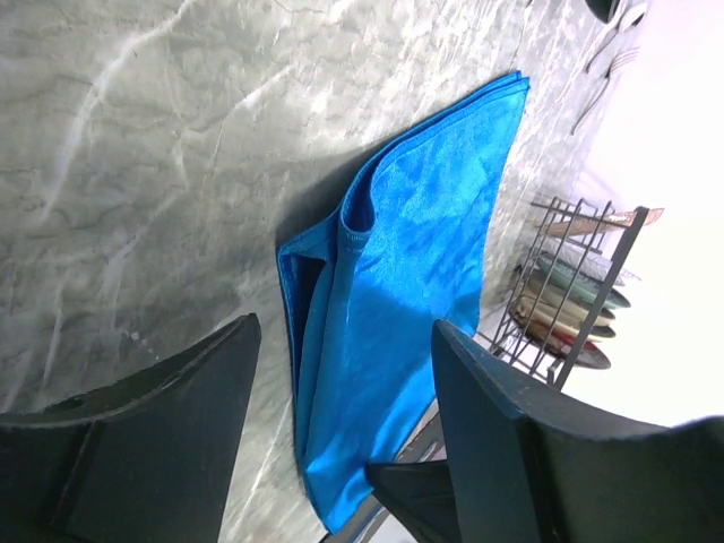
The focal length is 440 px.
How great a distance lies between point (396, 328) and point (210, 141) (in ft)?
0.627

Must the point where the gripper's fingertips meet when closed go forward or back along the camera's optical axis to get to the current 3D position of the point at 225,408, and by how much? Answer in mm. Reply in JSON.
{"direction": "back", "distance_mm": 35}

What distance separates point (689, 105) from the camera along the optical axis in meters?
0.737

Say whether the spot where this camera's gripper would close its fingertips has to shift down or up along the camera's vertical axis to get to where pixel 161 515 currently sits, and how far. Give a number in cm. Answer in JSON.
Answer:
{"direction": "down", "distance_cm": 2.7}

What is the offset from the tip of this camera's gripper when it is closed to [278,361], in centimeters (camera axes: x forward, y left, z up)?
(4.9, 3.1, -2.1)

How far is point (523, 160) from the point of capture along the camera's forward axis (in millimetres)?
416

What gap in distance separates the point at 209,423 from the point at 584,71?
54.4 centimetres

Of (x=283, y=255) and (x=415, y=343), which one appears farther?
(x=415, y=343)

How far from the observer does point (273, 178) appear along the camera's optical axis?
0.149 metres

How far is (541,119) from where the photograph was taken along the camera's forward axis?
16.20 inches

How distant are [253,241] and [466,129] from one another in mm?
163

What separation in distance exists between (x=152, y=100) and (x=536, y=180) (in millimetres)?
475

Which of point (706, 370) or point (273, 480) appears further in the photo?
point (706, 370)

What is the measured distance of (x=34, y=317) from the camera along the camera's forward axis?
10.2 centimetres

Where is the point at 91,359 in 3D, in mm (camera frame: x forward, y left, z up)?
(119, 73, -23)

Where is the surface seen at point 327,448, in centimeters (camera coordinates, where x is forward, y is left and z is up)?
(26.2, 2.0, -10.3)

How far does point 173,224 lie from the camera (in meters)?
0.124

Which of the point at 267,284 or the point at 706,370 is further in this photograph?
the point at 706,370

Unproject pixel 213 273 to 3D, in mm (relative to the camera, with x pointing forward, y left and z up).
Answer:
(144, 48, 0)

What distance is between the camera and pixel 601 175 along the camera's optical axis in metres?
0.831

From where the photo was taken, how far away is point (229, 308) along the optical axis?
0.157 m

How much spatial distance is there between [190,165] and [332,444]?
7.80 inches

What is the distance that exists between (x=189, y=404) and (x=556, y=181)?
623 mm

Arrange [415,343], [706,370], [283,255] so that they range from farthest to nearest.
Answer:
[706,370]
[415,343]
[283,255]

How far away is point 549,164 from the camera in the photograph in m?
0.526

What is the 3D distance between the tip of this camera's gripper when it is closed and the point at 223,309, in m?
0.043

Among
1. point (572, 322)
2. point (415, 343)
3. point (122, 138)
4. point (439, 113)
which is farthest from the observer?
point (572, 322)
